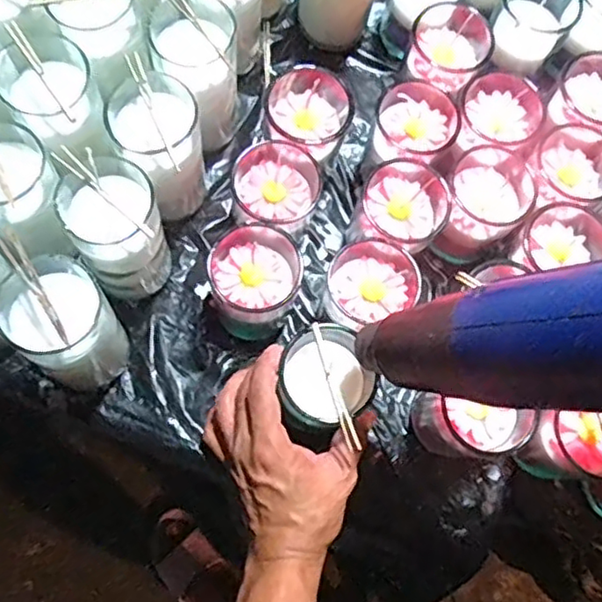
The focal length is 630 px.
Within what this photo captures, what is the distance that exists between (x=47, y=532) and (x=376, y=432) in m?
0.87

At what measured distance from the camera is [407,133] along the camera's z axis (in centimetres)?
52.7

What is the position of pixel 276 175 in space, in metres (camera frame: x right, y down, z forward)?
(-0.019, -0.100, 0.502)

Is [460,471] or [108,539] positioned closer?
[460,471]

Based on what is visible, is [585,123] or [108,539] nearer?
[585,123]

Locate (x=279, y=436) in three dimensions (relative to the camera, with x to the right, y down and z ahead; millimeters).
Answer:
(-15, 94, 436)

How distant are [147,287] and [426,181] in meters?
0.25

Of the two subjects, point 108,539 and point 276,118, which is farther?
point 108,539

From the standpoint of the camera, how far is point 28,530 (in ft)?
3.73

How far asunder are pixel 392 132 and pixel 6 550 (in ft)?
3.35

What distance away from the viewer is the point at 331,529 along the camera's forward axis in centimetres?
43.5

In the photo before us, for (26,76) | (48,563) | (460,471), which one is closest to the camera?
(26,76)

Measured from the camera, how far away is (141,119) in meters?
0.47

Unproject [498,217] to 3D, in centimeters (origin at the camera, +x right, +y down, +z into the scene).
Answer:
(16.4, -7.0, 52.4)

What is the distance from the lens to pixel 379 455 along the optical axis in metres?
0.52

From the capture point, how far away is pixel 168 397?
1.694 ft

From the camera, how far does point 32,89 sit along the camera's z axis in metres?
0.48

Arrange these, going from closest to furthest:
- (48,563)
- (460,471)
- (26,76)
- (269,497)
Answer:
(269,497) → (26,76) → (460,471) → (48,563)

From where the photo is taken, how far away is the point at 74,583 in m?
1.12

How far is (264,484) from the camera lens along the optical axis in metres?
0.43

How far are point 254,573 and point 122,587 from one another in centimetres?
84.3

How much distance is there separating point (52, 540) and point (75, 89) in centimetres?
93.0

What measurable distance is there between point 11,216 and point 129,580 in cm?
90.3
